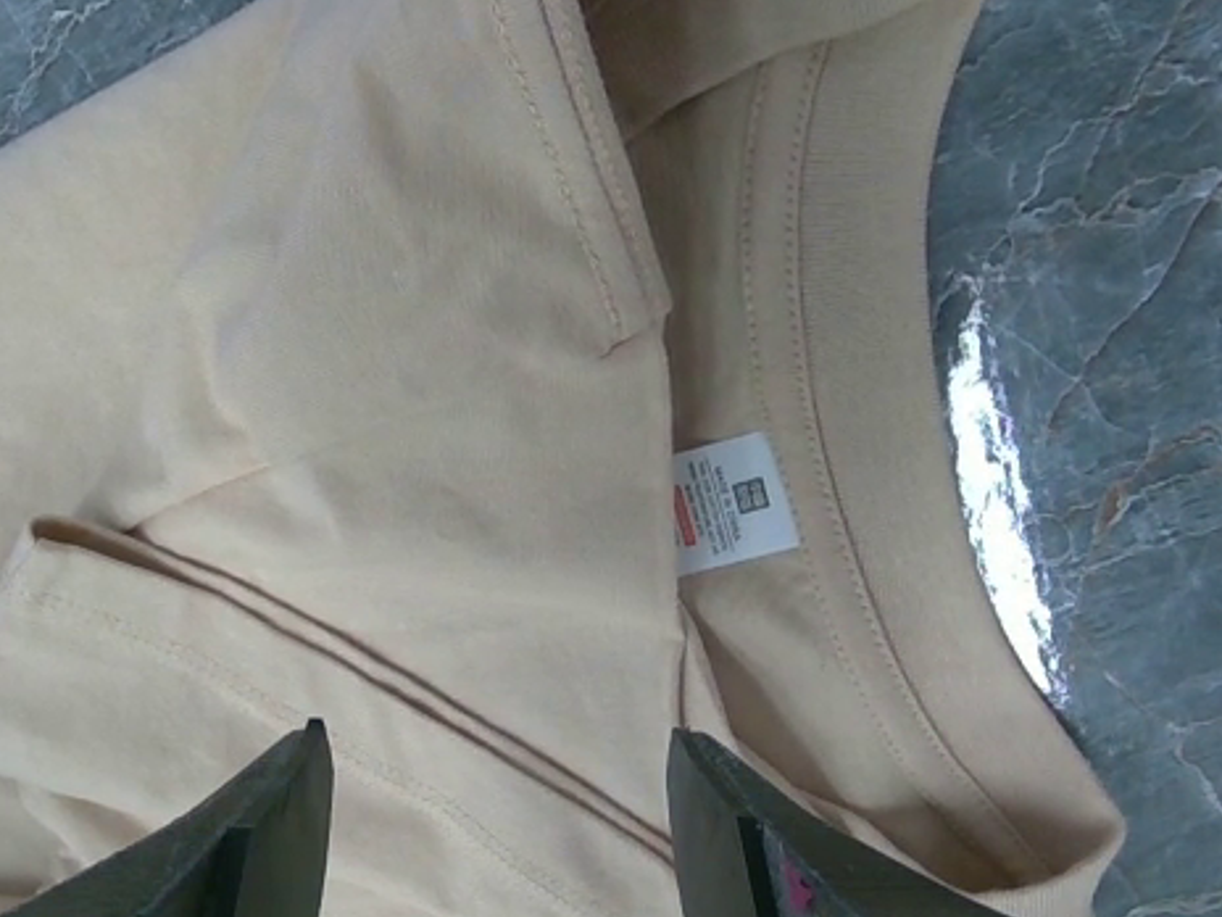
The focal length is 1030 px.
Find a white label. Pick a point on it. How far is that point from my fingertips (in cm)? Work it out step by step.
Where the fingertips would meet: at (498, 754), depth ≈ 14.9 cm
White label: at (736, 517), depth ≈ 20.1 cm
Forward = object depth − fingertip depth = 20.1 − 14.9 = 5.2 cm
Right of the fingertips ≈ 4.6 cm
Down from the fingertips ≈ -3.9 cm
Distance = √(forward² + right² + down²) = √(5.2² + 4.6² + (-3.9)²) = 8.0 cm
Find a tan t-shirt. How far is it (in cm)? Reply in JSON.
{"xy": [348, 320], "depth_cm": 18.4}
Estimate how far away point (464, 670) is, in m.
0.22
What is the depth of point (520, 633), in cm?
21.1
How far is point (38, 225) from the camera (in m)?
0.22
